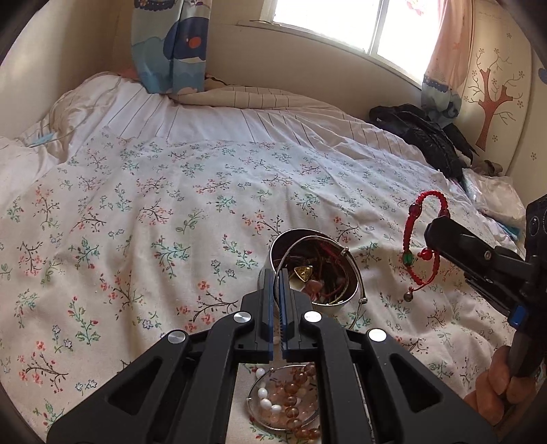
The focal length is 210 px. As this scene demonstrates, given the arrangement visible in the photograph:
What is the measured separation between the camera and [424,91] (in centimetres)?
87.0

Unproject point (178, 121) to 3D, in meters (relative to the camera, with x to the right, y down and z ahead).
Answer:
(-0.298, -0.322, 0.569)

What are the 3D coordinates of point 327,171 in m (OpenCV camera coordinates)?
(0.119, -0.110, 0.431)

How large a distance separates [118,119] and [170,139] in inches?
7.40

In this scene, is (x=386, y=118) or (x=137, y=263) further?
(x=386, y=118)

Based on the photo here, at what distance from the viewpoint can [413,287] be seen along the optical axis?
23.5cm

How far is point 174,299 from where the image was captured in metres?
0.177

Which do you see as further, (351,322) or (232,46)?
(232,46)

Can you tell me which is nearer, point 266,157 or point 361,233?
point 361,233

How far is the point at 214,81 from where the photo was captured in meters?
0.786

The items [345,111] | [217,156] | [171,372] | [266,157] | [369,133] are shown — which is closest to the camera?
[171,372]

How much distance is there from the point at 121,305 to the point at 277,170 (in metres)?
0.350

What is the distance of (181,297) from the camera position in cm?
17.9

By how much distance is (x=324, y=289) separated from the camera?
22.6 cm

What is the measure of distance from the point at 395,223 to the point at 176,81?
0.880m

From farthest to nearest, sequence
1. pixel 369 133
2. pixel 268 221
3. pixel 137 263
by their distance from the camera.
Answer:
pixel 369 133, pixel 268 221, pixel 137 263

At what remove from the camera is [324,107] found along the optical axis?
817mm

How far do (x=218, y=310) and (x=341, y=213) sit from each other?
22.5 cm

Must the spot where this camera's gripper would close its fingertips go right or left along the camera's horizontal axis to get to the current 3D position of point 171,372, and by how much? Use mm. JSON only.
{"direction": "left", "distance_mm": 30}

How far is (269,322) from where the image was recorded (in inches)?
3.11

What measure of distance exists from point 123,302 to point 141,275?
3.9 cm

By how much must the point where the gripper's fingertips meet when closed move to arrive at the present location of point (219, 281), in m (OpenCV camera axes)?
(-0.052, 0.025, 0.072)

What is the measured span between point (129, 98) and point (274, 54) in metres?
0.697

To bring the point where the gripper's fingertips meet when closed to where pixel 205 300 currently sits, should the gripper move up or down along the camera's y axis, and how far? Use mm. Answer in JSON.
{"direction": "down", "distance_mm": 39}

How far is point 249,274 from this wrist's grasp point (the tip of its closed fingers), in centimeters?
10.0

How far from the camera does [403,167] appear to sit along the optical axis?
61.6 centimetres

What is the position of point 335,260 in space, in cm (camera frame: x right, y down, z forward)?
(7.5, 4.4, 23.7)
